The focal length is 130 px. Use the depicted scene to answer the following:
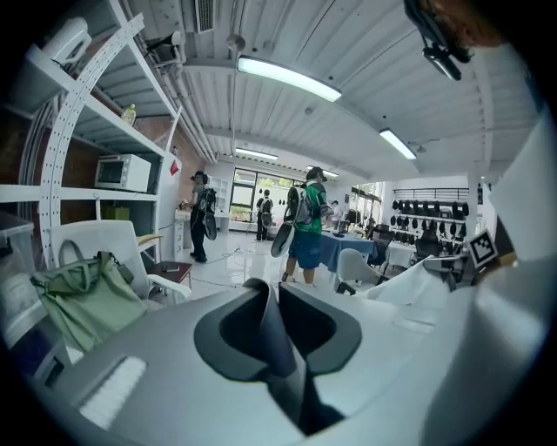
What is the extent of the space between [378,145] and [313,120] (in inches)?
67.02

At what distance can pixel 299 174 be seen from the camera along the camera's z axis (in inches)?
182.83

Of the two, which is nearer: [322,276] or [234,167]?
[322,276]

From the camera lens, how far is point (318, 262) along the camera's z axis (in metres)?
1.473

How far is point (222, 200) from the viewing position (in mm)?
4323

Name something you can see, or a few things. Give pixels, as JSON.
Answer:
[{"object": "cloth", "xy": [276, 345]}]

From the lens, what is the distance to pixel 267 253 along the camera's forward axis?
3.033 m

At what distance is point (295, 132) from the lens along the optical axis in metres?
2.702

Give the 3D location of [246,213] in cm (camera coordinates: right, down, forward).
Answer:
(-101.1, -27.8, 450.5)

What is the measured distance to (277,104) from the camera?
1.871 metres

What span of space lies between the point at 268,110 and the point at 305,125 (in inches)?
32.73

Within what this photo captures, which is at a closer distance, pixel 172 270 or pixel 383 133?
pixel 172 270

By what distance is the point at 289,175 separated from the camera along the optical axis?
15.012ft

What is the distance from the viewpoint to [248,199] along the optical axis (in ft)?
14.655

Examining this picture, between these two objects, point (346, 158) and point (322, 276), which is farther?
point (346, 158)

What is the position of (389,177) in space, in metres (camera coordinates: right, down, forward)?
(3.879, -1.522, 3.522)

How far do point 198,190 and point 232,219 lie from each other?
259.9 cm

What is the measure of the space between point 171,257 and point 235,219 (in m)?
2.977
